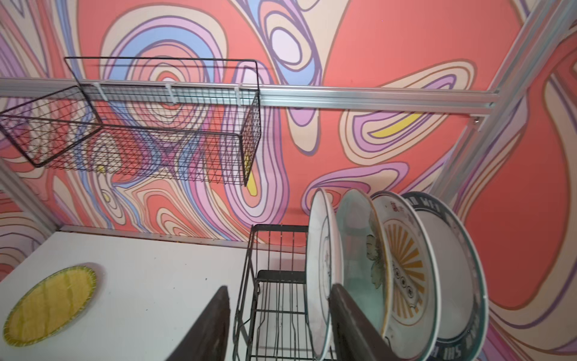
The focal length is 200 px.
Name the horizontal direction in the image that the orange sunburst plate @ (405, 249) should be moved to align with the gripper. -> left
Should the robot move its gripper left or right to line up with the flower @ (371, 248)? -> right
